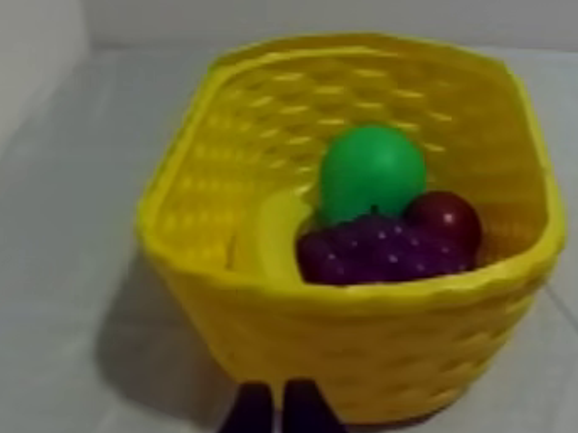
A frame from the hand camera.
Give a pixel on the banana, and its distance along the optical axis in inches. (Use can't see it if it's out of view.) 272,233, 16.2 inches
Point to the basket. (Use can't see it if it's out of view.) 368,354
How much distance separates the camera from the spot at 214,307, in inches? roughly 10.5 inches
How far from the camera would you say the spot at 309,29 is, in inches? roughly 26.1 inches
